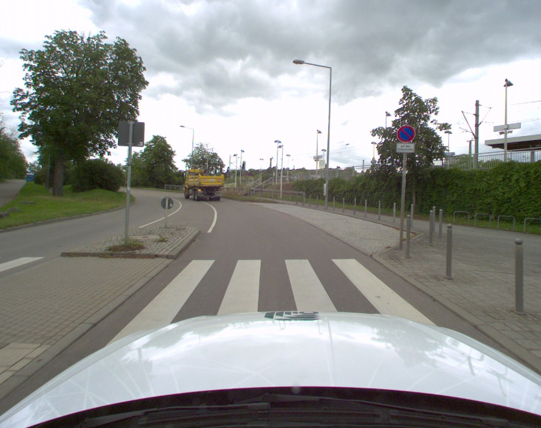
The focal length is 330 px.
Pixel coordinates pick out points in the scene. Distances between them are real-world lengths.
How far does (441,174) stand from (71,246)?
23.2 metres

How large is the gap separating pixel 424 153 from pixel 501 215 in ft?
19.8

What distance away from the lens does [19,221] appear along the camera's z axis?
42.8 feet

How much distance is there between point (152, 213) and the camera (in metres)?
19.3

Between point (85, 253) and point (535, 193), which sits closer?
point (85, 253)

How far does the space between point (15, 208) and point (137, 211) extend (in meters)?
6.03

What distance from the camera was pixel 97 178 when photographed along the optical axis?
3546cm

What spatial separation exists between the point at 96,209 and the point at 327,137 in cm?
1542

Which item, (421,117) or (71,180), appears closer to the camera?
(421,117)

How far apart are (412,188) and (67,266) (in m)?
22.7

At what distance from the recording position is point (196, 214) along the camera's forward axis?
1821 cm

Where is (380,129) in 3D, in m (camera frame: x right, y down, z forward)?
(8.02, -6.04, 23.03)

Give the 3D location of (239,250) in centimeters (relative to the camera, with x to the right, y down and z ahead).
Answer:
(-76, 86, 833)

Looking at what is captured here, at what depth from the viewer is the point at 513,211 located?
19461mm

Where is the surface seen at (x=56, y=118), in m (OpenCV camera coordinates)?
(-15.48, -6.91, 24.37)

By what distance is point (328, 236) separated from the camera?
10.3 m

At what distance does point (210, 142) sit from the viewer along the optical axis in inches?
2387

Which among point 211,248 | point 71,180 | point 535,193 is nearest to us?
point 211,248

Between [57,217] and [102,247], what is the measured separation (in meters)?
8.77

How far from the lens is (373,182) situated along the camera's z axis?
94.6 feet

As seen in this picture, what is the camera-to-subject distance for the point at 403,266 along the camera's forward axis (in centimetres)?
626

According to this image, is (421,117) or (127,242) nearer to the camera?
(127,242)

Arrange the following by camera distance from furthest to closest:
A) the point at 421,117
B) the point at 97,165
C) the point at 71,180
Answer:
the point at 71,180, the point at 97,165, the point at 421,117
